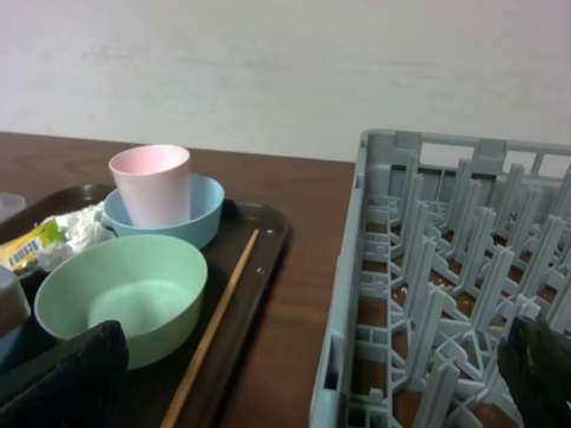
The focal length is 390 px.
<question>Is point [458, 190] or is point [38, 275] the farther one from the camera?</question>
<answer>Point [458, 190]</answer>
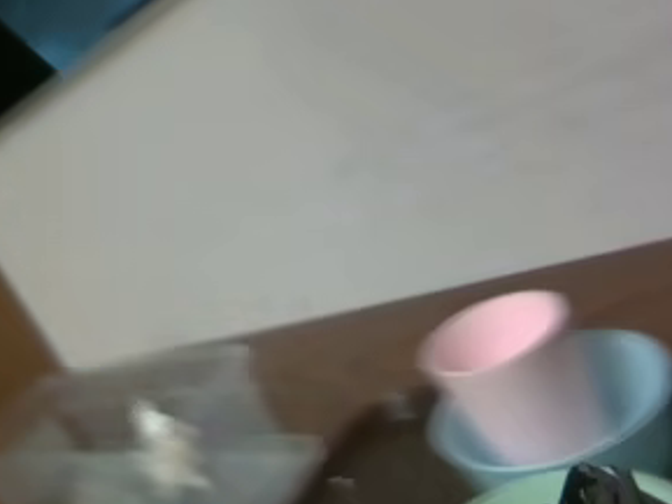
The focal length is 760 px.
<question>Is point [412, 98] or is point [82, 261] the farther one from the camera?</question>
<answer>Point [82, 261]</answer>
